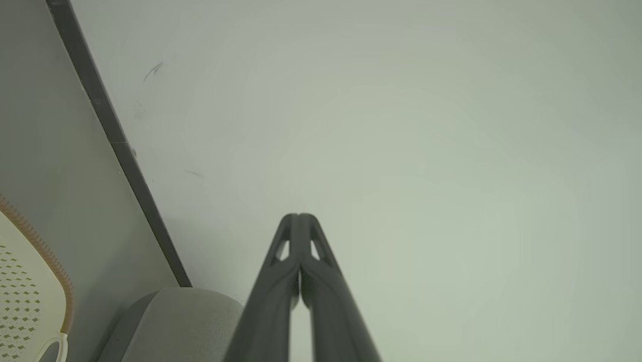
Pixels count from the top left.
Measured from the camera, pixel <391, 75> is 40.3 centimetres away.
Measured from the camera, pixel <183, 36> is 39.3 centimetres away.
Measured from the camera, pixel <148, 100> is 42.9 centimetres away.
Measured from the camera, pixel <583, 182> is 45.1 centimetres away.
Measured from the camera, pixel <151, 7> is 38.0 centimetres away.
Measured from the camera, pixel <515, 239> is 49.4 centimetres away.
The distance between the camera and pixel <107, 127> comes out to 44.3 centimetres.
